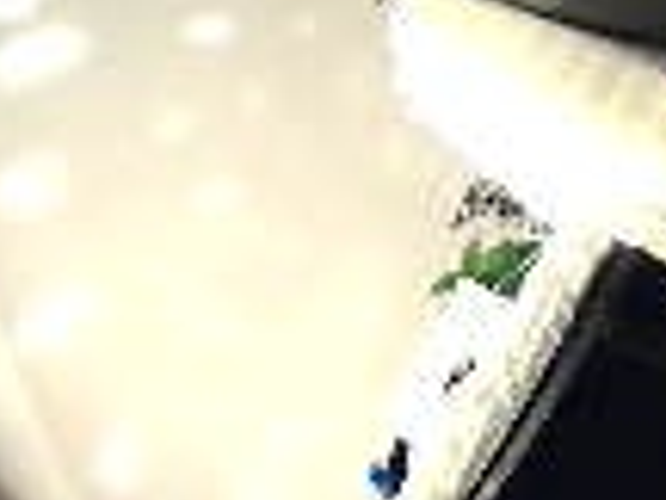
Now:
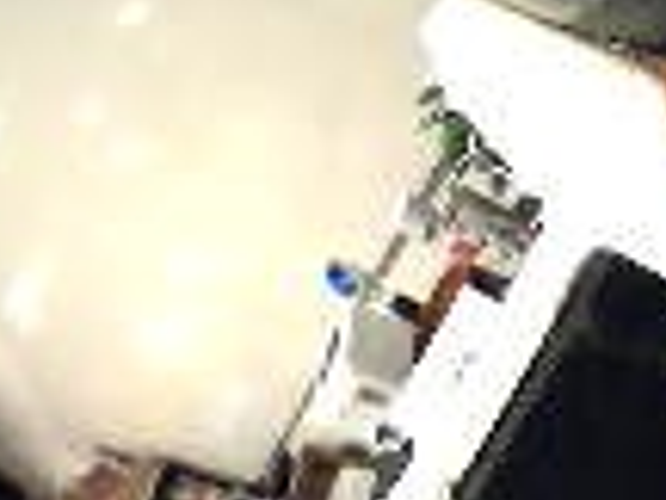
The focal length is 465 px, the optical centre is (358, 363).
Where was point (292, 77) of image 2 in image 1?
[326, 270]
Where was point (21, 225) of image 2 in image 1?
[94, 406]
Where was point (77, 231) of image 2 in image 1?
[143, 417]
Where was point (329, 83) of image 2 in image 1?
[363, 273]
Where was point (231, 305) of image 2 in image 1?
[294, 495]
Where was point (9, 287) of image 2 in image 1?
[86, 461]
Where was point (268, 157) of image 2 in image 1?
[313, 351]
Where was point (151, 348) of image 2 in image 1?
out of view
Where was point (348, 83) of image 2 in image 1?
[381, 272]
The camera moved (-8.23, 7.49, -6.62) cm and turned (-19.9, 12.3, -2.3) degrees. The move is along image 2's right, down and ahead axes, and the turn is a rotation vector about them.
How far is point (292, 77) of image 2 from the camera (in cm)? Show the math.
Match in image 1: (326, 270)
Lens distortion: too large to triangulate
Depth by eye ≈ 68.7 cm
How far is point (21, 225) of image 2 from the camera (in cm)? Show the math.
Match in image 1: (94, 406)
Lens distortion: too large to triangulate
Depth by eye ≈ 110.0 cm
